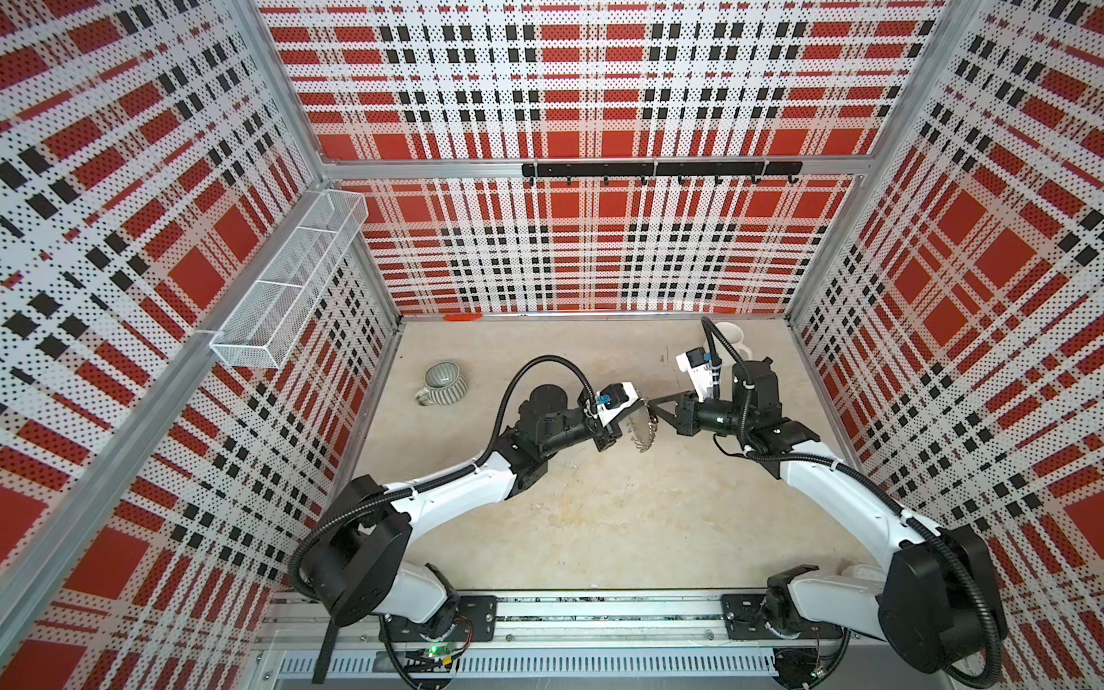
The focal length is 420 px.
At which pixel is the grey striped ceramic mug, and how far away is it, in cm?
(444, 381), 109.0 cm
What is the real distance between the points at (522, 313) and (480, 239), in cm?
27.5
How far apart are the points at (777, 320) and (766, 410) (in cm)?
71.8
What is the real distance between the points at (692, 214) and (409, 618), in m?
1.01
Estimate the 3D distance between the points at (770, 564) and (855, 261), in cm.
72.3
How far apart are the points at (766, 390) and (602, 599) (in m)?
0.49
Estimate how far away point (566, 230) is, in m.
1.08
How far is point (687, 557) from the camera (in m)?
0.83
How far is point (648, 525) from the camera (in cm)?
86.4
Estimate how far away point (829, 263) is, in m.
1.09
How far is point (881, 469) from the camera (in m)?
0.93
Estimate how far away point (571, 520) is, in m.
0.86
